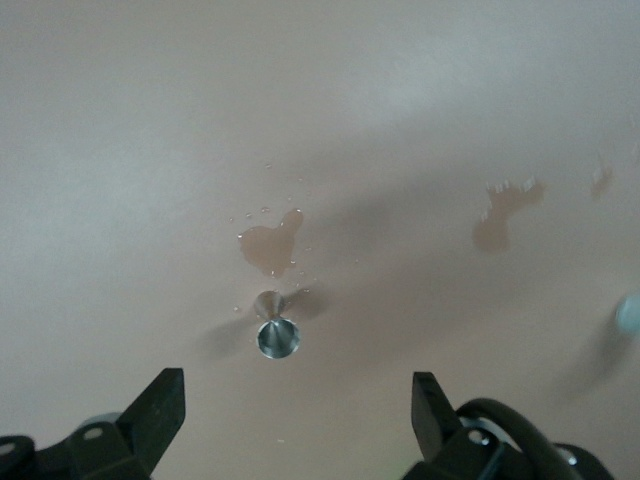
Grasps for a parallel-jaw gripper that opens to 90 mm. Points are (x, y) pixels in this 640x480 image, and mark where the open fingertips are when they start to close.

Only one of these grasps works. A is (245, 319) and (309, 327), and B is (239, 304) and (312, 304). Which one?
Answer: A

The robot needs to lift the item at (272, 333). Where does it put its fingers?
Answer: [[248, 339], [304, 322]]

